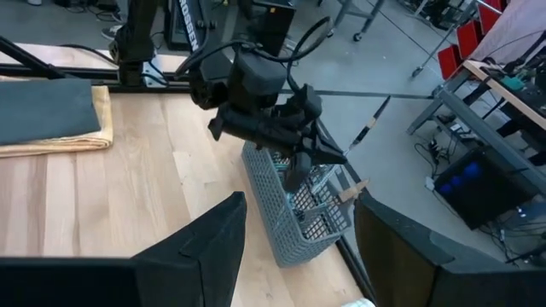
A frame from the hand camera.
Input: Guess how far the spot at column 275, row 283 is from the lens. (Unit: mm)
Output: The camera is 530 mm from the spot at column 275, row 283.
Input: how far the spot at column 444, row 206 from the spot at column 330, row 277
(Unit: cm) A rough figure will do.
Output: I'd say 204 cm.
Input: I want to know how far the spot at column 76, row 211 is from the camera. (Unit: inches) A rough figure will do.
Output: It's about 19 in away.
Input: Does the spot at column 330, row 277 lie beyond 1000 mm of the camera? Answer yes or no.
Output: No
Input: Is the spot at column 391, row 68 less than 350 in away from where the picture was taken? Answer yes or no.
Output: Yes
